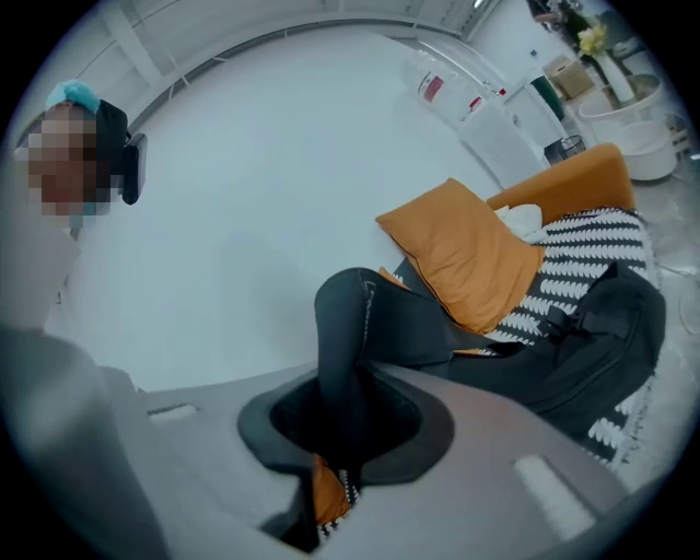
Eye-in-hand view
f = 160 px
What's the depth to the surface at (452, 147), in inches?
That's 27.4 in.
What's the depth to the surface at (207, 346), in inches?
That's 20.0 in.
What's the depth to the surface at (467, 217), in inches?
That's 18.2 in.
